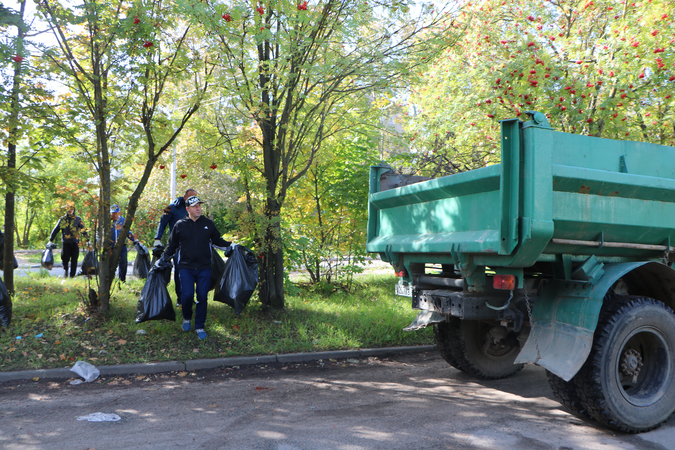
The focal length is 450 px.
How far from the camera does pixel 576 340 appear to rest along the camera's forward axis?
3441 millimetres

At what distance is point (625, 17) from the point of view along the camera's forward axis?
666 cm

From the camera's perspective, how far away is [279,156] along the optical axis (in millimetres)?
6820

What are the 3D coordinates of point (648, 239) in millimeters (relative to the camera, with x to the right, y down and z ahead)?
(2658, 123, 3885)

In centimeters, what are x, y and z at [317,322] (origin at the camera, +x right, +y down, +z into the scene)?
(-29, 142, 666)

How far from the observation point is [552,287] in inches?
151

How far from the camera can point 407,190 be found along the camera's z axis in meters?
4.34

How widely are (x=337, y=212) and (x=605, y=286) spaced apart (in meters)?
6.22

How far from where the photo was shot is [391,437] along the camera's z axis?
11.0 feet

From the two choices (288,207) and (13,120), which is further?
(288,207)

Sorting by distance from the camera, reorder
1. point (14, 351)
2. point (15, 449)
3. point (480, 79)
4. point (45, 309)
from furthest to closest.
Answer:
point (480, 79) > point (45, 309) > point (14, 351) > point (15, 449)

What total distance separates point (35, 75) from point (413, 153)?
5821 millimetres

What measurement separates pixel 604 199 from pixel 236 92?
4.38 meters

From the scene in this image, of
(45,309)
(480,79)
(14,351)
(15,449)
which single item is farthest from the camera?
(480,79)

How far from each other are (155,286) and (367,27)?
4477 mm

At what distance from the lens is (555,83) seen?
6855 millimetres

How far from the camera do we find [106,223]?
624cm

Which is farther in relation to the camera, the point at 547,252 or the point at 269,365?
the point at 269,365

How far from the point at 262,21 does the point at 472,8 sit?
529cm

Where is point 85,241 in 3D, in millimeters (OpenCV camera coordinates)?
(-3566, 233, 6441)

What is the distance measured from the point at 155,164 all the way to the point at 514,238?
214 inches

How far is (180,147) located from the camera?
37.9 feet
